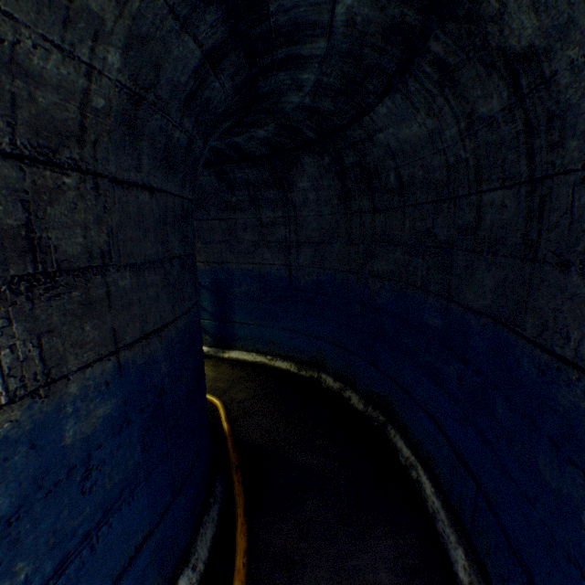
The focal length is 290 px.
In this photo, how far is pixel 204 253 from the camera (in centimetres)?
471

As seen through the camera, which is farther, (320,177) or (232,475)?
(320,177)

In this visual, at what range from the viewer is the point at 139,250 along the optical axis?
1300 millimetres

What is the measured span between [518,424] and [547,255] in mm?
764

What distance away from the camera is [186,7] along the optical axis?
1071mm

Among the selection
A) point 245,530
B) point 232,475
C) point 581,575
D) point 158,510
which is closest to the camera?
point 581,575

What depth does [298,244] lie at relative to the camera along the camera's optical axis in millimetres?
4008

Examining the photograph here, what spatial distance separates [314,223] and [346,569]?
3.26 metres

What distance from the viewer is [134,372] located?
1.29 metres

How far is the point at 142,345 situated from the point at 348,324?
2634 mm

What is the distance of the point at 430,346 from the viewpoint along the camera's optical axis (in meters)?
2.27

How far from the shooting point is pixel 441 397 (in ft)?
7.05

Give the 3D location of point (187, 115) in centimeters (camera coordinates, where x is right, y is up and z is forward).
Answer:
(-53, 89, 147)

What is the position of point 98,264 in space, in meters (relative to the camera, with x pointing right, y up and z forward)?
(-0.72, 0.10, 1.09)

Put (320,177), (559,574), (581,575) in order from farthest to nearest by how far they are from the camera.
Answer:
(320,177) > (559,574) > (581,575)

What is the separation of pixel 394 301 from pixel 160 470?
2.26 m

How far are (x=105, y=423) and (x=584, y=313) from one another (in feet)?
5.84

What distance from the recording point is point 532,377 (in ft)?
4.08

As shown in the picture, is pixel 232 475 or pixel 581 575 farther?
pixel 232 475

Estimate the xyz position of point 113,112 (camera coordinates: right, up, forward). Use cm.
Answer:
(-64, 65, 105)

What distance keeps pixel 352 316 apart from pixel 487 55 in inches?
103

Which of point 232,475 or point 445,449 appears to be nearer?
point 445,449

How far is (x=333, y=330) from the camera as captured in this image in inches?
150
